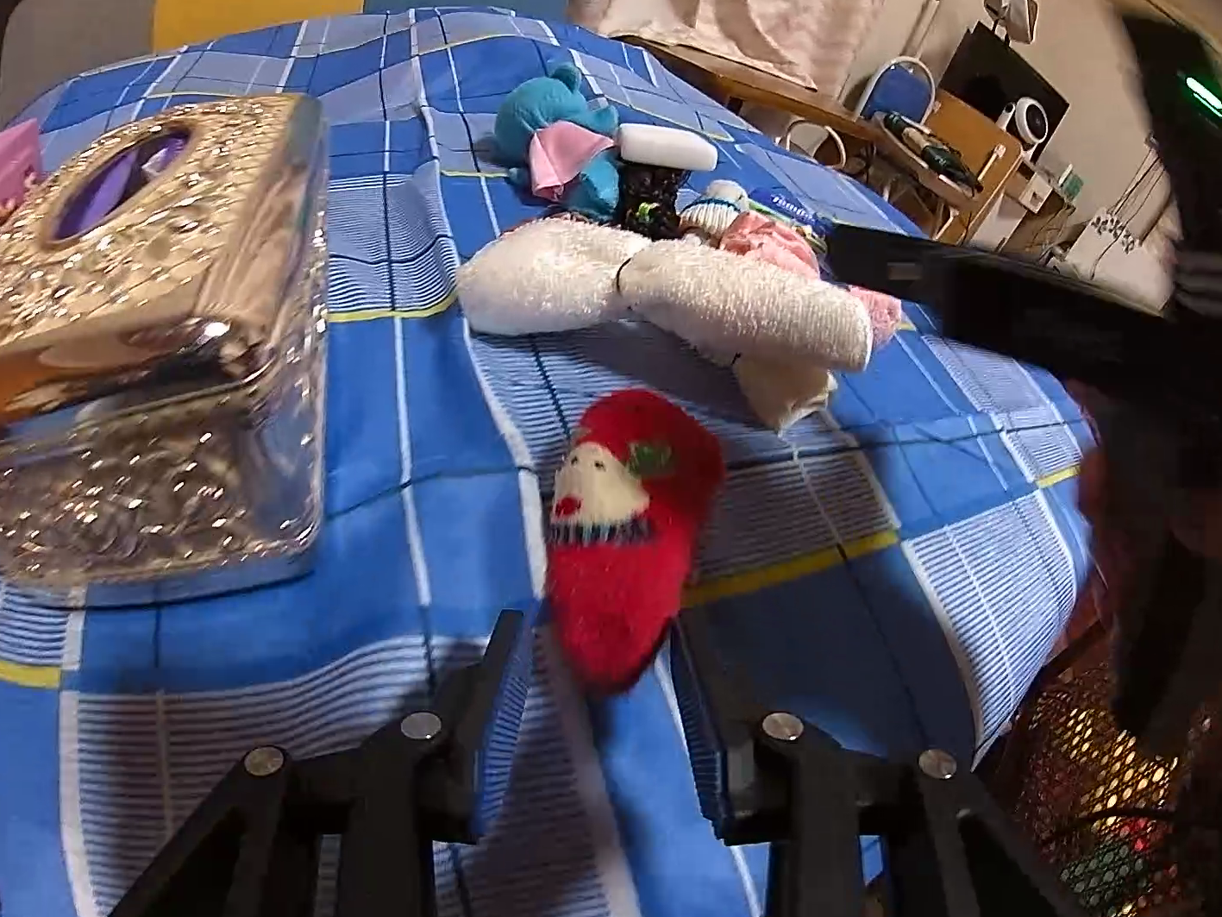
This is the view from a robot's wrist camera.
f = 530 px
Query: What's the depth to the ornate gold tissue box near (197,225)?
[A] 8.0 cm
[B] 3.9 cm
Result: A
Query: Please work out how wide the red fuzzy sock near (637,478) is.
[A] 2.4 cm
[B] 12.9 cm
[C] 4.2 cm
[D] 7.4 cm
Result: C
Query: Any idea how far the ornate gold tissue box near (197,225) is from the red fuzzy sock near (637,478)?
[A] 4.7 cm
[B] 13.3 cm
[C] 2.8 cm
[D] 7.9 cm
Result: B
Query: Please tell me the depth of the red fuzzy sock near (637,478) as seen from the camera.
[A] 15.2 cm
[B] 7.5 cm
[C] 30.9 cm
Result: A
